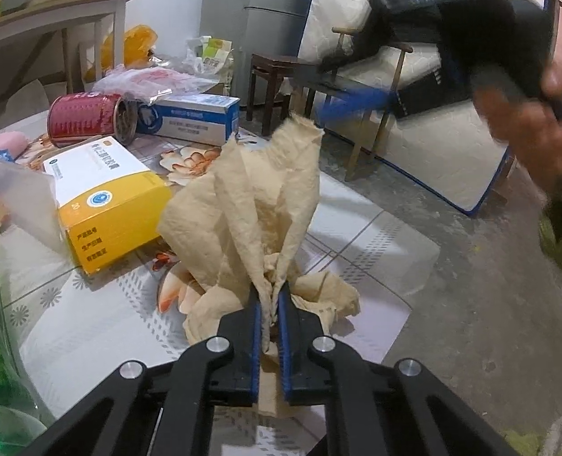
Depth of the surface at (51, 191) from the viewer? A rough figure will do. 0.12 metres
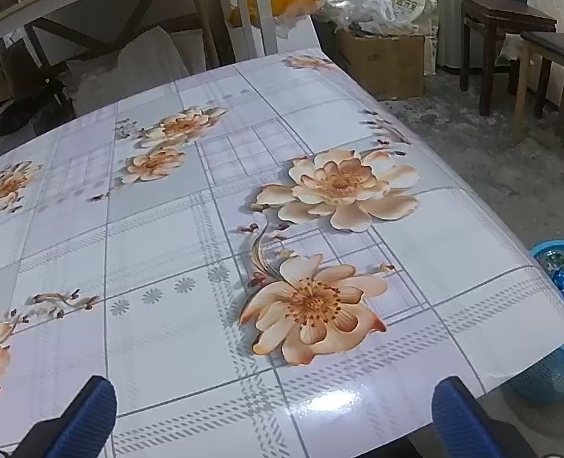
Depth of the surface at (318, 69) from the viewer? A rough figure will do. 0.55 metres
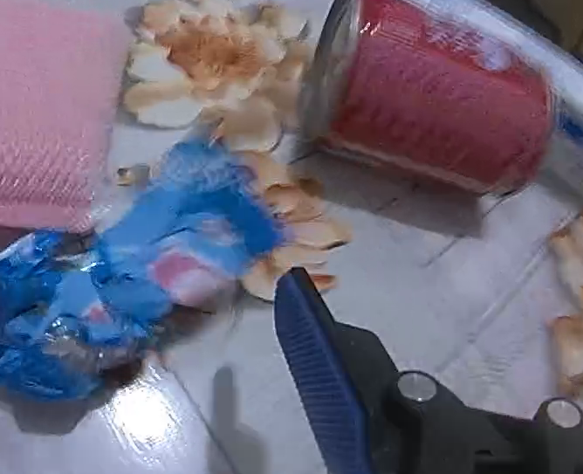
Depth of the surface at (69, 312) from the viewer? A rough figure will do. 0.12 metres
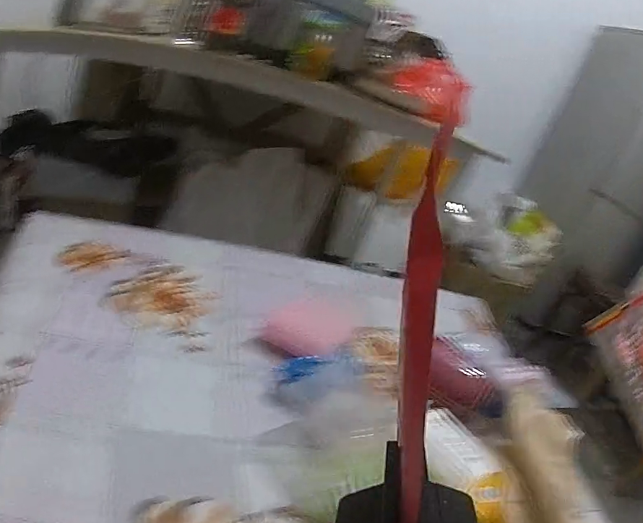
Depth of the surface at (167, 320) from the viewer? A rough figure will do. 0.46 metres
